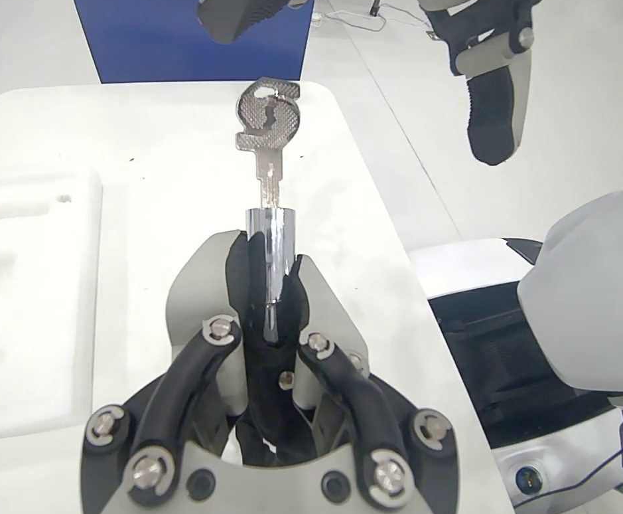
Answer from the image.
more remote of the silver key seen at (269, 111) and point (560, 108) ... point (560, 108)
point (556, 25) z-depth (m) ... 2.840
point (46, 407)-point (123, 468) closer to camera ... point (123, 468)
straight-line distance the silver key seen at (269, 111) to point (207, 307) (m) ... 0.072
range point (46, 407) to point (123, 61) (m) ... 0.606
line length point (560, 108) to point (193, 210) (m) ... 2.553
depth reading for point (193, 210) (m) ... 0.410
point (123, 61) camera range (m) ... 0.551
